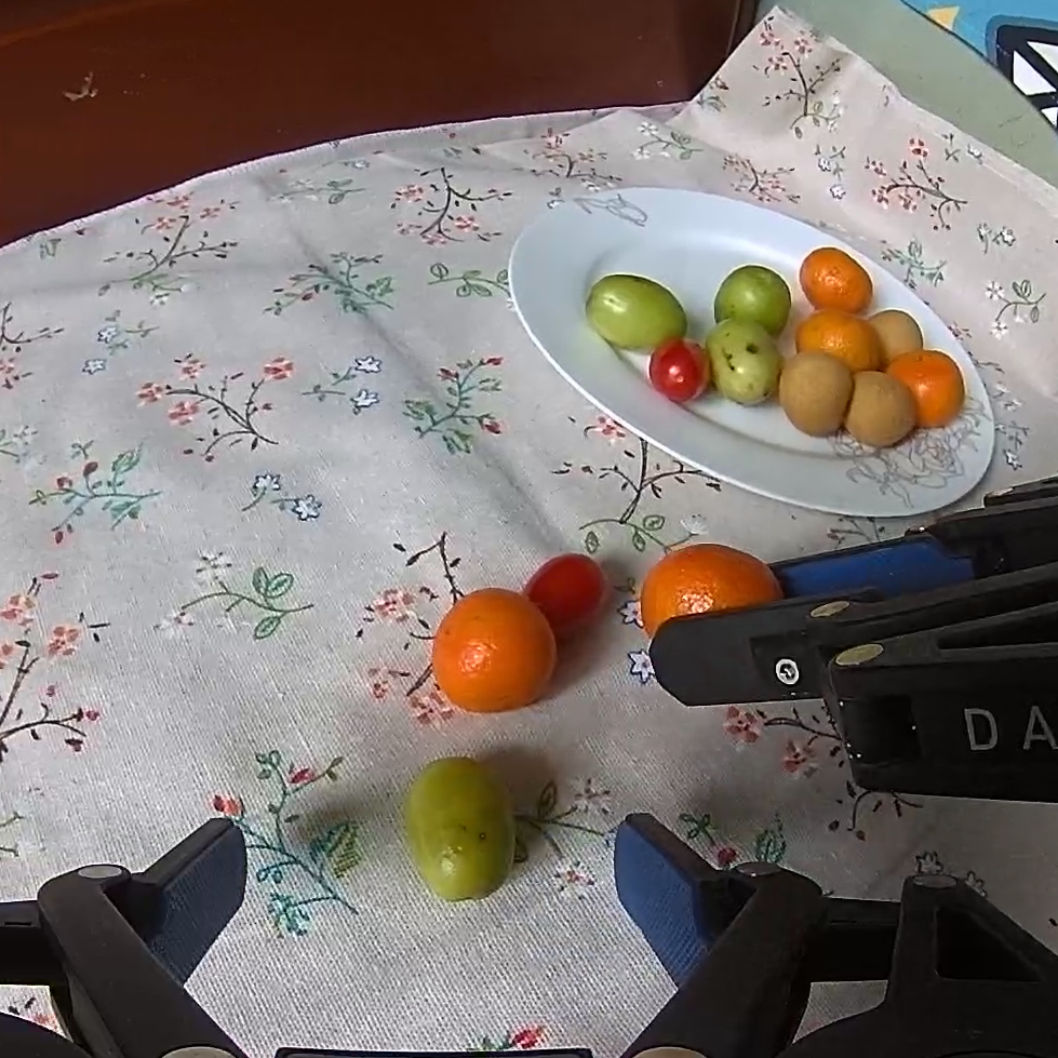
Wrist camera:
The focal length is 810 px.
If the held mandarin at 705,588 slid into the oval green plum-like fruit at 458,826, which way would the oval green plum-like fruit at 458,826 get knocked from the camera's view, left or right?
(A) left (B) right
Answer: A
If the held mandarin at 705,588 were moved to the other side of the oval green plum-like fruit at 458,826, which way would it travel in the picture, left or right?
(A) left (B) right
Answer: A
